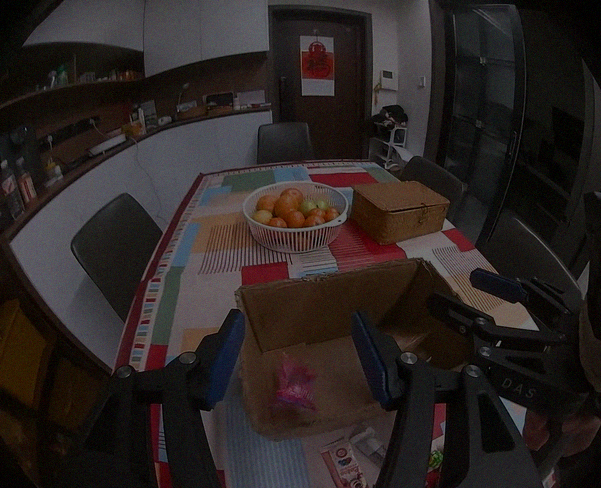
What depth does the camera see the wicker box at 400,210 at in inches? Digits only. 19.2
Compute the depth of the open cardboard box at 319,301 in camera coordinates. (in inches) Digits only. 10.6
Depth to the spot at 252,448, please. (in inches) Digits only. 8.5
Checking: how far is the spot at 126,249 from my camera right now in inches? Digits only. 25.4
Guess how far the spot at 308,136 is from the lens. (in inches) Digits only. 59.7
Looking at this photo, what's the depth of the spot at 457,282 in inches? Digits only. 16.7
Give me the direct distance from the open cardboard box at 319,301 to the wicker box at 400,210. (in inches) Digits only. 13.4
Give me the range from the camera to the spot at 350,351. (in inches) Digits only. 12.7
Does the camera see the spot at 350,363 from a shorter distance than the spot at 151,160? yes
